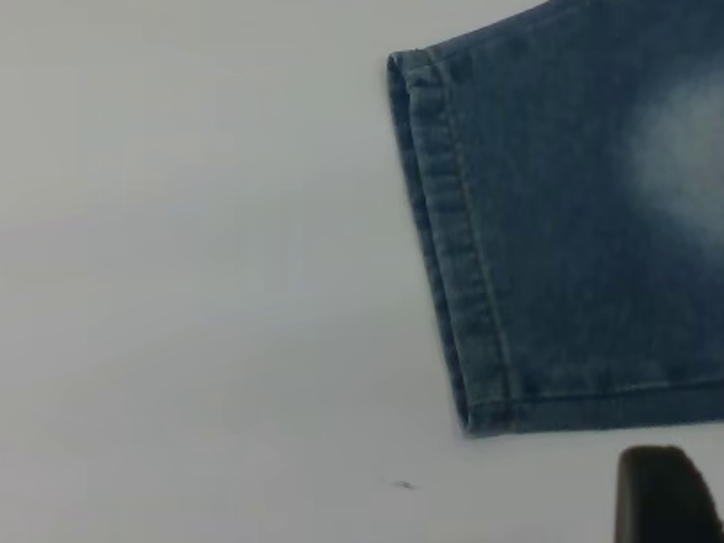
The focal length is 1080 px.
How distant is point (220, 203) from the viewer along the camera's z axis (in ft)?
1.571

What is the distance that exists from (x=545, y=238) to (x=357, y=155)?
0.318 feet

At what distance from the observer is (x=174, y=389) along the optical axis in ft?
1.419

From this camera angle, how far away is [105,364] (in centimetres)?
44.1

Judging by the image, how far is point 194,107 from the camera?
509mm

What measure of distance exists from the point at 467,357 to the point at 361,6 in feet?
0.675

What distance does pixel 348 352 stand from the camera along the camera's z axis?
435 mm

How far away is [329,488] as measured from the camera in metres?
0.405

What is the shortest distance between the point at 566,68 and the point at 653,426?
0.552ft

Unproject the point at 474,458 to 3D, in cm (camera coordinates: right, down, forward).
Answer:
(4.2, 7.1, 40.6)

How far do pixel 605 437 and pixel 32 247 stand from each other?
0.823ft

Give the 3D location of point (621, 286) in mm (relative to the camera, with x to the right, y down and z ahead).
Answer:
(104, 6, 431)

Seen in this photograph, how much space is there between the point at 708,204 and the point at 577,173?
0.184ft

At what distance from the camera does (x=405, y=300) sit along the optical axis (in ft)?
1.462

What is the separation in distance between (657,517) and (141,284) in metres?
0.375

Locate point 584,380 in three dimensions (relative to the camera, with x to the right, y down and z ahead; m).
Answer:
(0.085, 0.042, 0.409)

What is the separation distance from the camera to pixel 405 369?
0.428m

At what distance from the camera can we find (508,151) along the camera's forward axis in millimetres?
467
